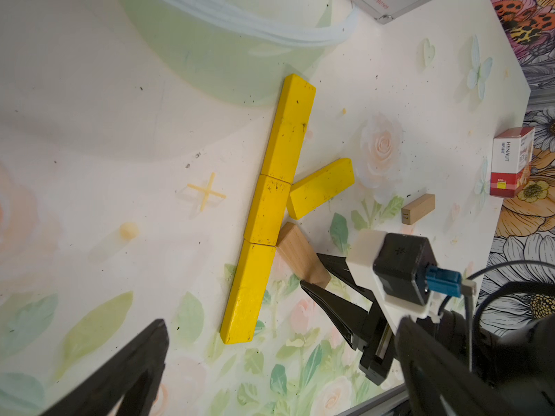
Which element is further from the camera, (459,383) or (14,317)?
(14,317)

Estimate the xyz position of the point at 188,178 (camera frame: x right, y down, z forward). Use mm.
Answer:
(-72, -23, 191)

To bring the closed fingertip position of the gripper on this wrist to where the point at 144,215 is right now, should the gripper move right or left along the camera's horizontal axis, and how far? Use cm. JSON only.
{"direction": "left", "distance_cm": 10.3}

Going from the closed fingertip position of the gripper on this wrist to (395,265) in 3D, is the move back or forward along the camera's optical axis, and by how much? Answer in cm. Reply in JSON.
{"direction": "forward", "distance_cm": 4.6}

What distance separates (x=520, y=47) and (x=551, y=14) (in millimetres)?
88

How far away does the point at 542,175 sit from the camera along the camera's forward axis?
0.61 metres

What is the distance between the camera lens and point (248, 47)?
0.652ft

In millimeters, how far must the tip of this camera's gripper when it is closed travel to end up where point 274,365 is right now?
216

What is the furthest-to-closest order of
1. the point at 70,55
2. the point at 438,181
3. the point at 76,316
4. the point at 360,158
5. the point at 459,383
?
1. the point at 438,181
2. the point at 360,158
3. the point at 76,316
4. the point at 70,55
5. the point at 459,383

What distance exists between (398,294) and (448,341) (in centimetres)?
8.1

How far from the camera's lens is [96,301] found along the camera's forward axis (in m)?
0.17

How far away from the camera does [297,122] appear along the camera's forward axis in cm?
21.8

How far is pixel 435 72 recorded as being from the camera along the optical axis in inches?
13.90

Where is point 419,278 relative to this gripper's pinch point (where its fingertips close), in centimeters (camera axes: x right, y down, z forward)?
(8.2, -0.9, 4.1)

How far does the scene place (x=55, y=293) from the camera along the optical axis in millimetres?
161

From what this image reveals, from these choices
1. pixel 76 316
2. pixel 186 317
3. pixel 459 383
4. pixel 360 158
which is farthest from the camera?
pixel 360 158

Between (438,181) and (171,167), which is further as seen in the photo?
(438,181)

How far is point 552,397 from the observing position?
13.2cm

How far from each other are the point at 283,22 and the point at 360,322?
27.0 cm

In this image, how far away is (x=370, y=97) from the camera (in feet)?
0.94

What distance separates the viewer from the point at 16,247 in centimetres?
14.7

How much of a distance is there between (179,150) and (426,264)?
0.623ft

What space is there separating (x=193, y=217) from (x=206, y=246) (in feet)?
0.09

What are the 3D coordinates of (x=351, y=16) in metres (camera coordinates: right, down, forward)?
(0.082, -0.200, 0.250)

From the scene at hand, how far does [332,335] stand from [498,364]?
0.18 metres

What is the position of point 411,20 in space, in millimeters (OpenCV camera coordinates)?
(183, -239, 304)
